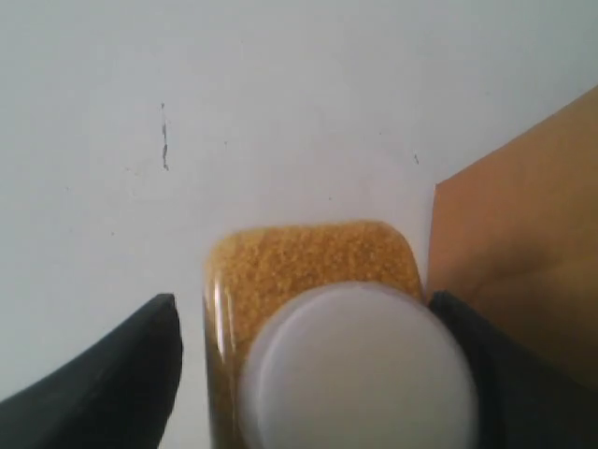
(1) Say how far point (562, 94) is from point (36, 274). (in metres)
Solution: 0.352 metres
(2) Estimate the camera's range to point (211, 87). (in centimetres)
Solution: 28.8 centimetres
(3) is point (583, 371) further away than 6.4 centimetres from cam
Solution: Yes
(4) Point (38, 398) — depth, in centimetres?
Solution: 7.2 centimetres
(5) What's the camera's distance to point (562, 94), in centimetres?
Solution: 33.1 centimetres
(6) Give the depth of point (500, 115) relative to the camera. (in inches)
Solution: 12.4 inches
